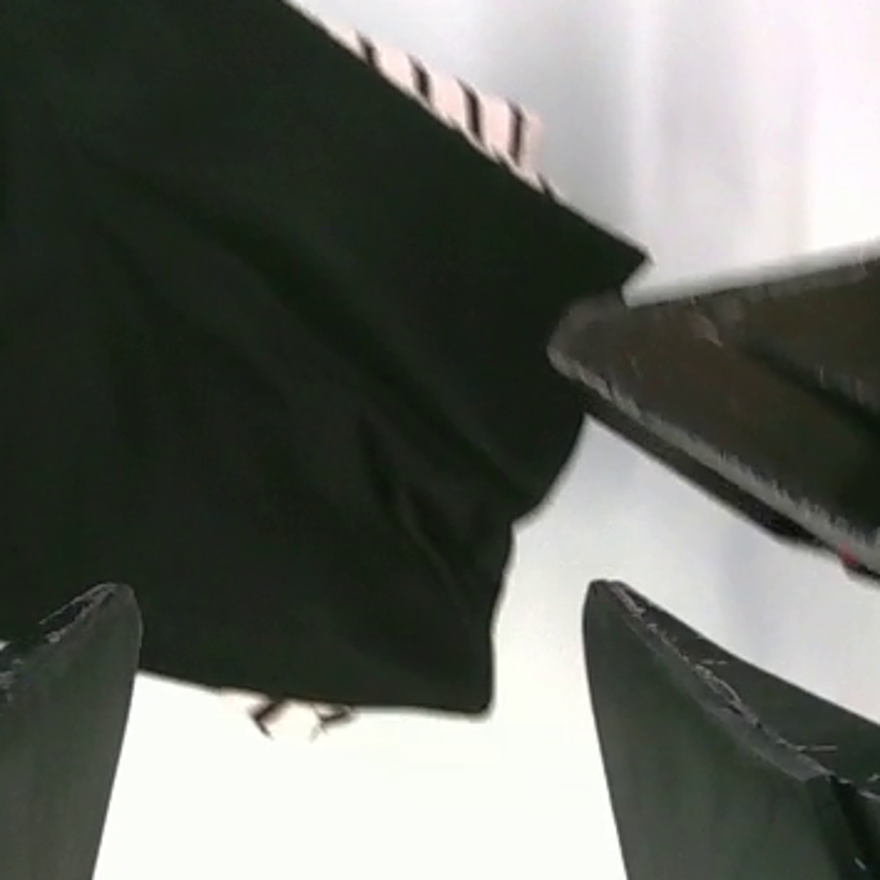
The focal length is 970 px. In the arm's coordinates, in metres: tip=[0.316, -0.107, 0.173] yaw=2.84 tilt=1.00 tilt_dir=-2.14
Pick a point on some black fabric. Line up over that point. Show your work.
Black fabric: at (215, 359)
Going straight down, the gripper lands at: (169, 576)
Error right in the picture: about 0.012 m
Error up in the picture: about 0.061 m
Picture right, in the arm's axes = (cos(yaw), sin(yaw)) = (cos(2.84), sin(2.84)) = (-0.955, 0.297)
Picture up, in the arm's axes = (-sin(yaw), cos(yaw)) = (-0.297, -0.955)
Move = error right * picture right + error up * picture up = 0.012 * (-0.955, 0.297) + 0.061 * (-0.297, -0.955) = (-0.030, -0.055) m
Goal = tip + move = (0.316, -0.107) + (-0.030, -0.055) = (0.286, -0.162) m
Distance to move = sqrt((-0.030)^2 + (-0.055)^2) = 0.063 m
Lined up already (within 0.02 m)? 0.063 >= 0.02, so no
